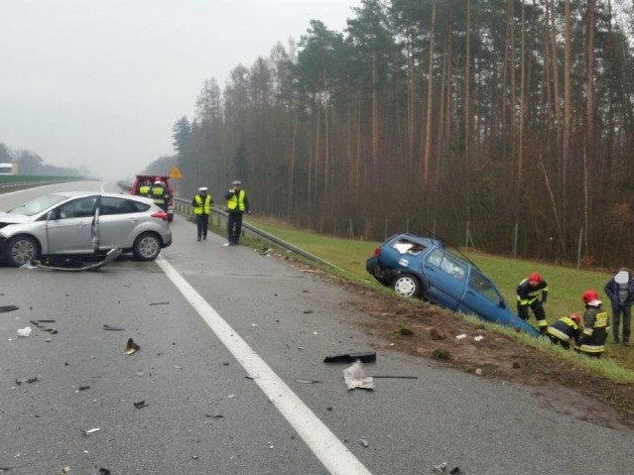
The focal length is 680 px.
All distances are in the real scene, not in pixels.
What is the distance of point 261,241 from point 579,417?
15694 mm

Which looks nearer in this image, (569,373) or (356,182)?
(569,373)

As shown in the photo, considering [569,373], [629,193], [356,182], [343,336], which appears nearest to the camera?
[569,373]

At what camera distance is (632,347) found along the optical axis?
44.9 ft

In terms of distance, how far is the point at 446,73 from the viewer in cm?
3912

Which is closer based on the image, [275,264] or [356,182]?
[275,264]

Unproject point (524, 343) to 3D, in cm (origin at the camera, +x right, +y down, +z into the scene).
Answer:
(248, 127, 803)

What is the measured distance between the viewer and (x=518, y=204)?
32.6 meters

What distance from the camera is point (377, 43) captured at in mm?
44466

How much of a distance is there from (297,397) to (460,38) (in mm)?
36355

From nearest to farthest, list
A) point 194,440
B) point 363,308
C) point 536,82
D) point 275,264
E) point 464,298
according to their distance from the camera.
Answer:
point 194,440
point 363,308
point 464,298
point 275,264
point 536,82

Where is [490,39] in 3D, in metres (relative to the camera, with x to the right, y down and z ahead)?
(10.06, -11.51, 39.06)

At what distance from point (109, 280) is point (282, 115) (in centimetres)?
6006

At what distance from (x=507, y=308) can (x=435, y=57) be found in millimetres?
31707

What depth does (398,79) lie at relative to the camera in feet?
167

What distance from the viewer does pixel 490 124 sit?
44.5 meters

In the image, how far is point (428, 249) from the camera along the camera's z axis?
13.5 metres

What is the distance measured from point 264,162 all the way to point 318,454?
2794 inches

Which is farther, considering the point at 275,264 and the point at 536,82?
the point at 536,82

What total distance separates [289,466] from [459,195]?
3448cm

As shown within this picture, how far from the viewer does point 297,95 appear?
59.6 m

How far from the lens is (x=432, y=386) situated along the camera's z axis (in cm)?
571

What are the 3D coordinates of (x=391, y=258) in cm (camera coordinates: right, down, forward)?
(149, 42, 1355)
